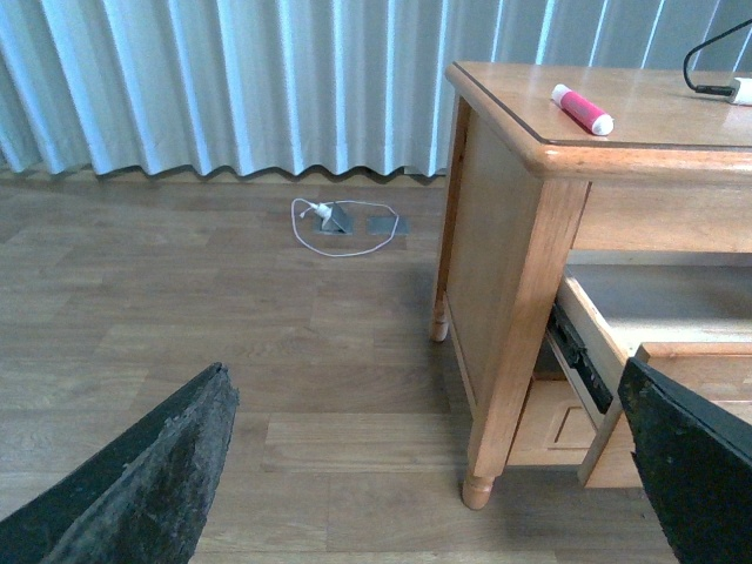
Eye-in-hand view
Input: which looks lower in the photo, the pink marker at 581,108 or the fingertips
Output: the fingertips
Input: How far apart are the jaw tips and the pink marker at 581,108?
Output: roughly 36.4 cm
